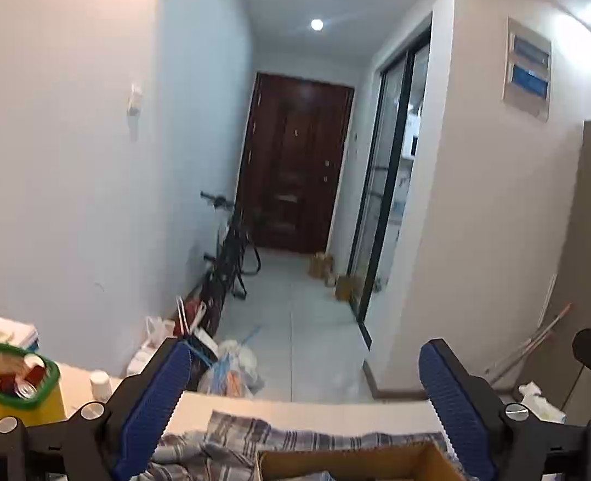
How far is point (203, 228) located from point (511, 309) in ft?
7.34

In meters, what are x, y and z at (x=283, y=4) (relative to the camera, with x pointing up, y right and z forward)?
(1.967, -0.117, 2.309)

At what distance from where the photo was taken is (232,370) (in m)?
1.43

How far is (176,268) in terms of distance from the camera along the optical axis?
205.8 centimetres

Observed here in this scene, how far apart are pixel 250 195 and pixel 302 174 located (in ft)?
2.21

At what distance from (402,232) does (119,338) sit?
1.45 m

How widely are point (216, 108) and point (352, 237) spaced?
1.74 metres

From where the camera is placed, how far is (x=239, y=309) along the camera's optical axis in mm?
2501

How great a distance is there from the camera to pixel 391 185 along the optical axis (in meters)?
2.38

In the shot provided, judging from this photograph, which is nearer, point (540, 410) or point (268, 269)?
point (540, 410)

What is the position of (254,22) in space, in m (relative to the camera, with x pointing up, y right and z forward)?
(2.139, -0.419, 2.805)

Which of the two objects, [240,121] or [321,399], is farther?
[240,121]

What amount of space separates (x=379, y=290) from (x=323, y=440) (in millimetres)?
2290

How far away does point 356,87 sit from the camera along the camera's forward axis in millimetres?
3780

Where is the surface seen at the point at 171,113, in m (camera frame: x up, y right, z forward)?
(0.625, -0.609, 1.499)

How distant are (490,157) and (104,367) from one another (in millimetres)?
1923

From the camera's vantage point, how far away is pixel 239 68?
2781mm

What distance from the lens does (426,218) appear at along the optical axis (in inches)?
56.67

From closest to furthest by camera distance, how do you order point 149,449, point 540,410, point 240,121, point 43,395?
point 149,449
point 43,395
point 540,410
point 240,121

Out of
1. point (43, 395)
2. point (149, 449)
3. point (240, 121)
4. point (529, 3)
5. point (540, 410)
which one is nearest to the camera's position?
point (149, 449)

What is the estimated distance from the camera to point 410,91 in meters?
2.22

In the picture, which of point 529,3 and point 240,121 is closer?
point 529,3

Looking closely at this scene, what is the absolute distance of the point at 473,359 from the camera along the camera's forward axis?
1.60m
